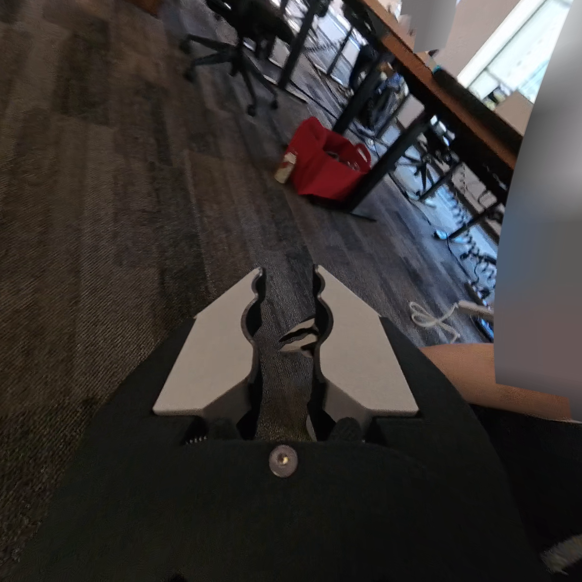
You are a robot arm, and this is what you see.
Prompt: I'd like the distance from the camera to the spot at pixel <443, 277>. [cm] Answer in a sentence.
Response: The range from the camera to the spot at pixel <443, 277> is 180.2 centimetres.

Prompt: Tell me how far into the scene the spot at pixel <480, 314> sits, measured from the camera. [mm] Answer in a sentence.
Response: From the viewpoint of this photo, the spot at pixel <480, 314> is 1111 millimetres away.

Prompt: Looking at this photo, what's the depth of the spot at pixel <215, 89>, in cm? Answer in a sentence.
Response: From the viewpoint of this photo, the spot at pixel <215, 89> is 156.8 centimetres away.

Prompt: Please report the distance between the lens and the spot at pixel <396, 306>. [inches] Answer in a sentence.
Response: The distance between the lens and the spot at pixel <396, 306> is 50.6 inches.

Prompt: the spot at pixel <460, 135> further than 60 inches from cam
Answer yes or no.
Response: no

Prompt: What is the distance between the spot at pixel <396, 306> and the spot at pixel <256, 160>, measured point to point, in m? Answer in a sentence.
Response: The distance separating the spot at pixel <396, 306> and the spot at pixel <256, 160> is roughly 1.101 metres.

